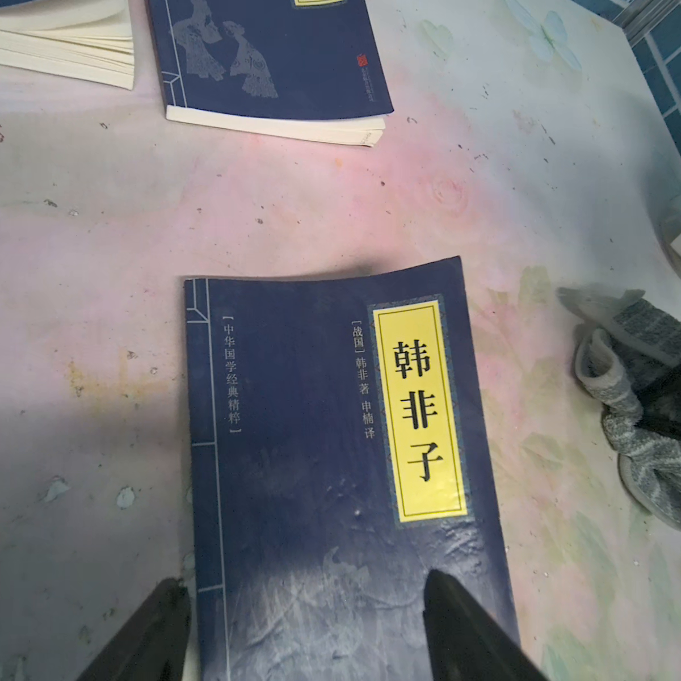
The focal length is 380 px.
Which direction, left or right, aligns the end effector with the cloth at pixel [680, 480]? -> right
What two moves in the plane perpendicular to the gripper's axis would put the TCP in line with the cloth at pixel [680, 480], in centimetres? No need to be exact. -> right: 25, down: 9
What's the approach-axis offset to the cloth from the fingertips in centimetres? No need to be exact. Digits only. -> 13
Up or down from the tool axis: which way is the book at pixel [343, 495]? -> down
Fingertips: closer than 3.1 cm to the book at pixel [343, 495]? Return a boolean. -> False
